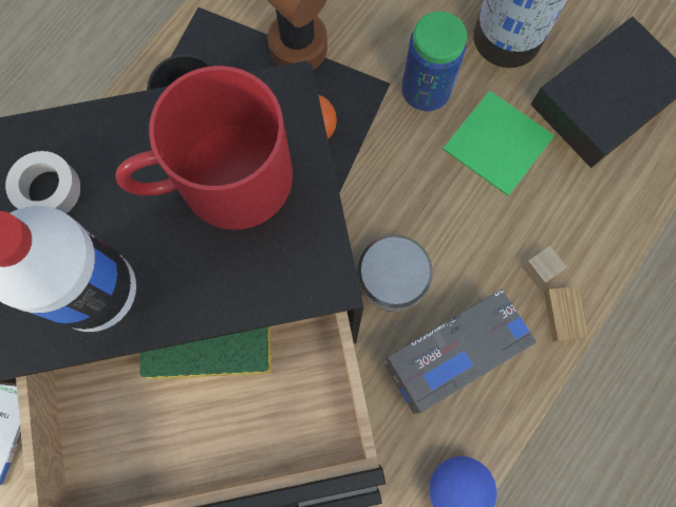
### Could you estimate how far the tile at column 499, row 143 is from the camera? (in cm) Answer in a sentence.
The distance from the camera to the tile at column 499, row 143 is 85 cm.

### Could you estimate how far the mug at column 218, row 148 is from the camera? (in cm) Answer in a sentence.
The distance from the camera to the mug at column 218, row 148 is 57 cm.

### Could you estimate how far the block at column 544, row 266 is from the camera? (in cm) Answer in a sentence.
The distance from the camera to the block at column 544, row 266 is 78 cm.

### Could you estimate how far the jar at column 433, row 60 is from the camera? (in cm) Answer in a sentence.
The distance from the camera to the jar at column 433, row 60 is 74 cm.

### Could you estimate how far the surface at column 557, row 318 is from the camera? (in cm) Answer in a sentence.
The distance from the camera to the surface at column 557, row 318 is 78 cm.

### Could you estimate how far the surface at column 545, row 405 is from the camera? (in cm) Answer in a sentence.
The distance from the camera to the surface at column 545, row 405 is 78 cm.

